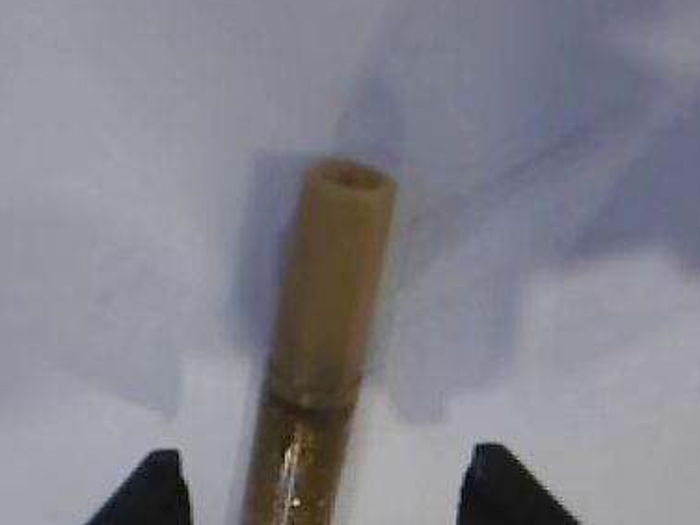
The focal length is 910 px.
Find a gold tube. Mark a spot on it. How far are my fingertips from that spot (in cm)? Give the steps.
Where the fingertips would meet: at (320, 473), depth ≈ 12.1 cm
Gold tube: at (349, 200), depth ≈ 11.6 cm
Ahead = object depth - fingertip depth = 11.6 - 12.1 = -0.5 cm
Right of the fingertips ≈ 0.4 cm
Down from the fingertips ≈ -3.6 cm
Straight-line distance = √(ahead² + right² + down²) = √((-0.5)² + 0.4² + (-3.6)²) = 3.7 cm
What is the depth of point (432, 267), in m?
0.131
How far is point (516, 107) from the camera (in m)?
0.120
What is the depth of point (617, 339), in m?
0.133
